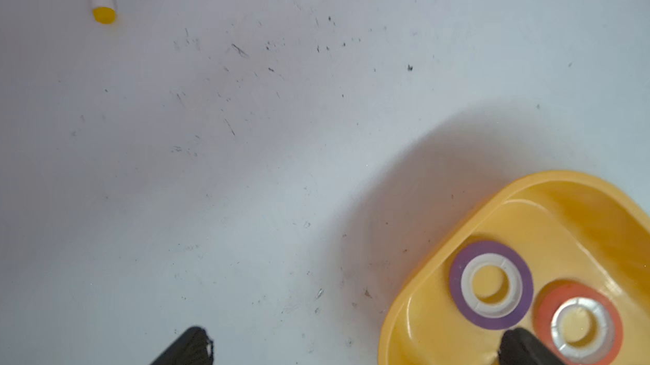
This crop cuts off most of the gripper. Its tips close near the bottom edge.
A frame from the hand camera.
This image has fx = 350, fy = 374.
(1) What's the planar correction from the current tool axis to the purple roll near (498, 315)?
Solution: right by 9.9 cm, down by 11.1 cm
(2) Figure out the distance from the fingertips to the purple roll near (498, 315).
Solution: roughly 17.9 cm
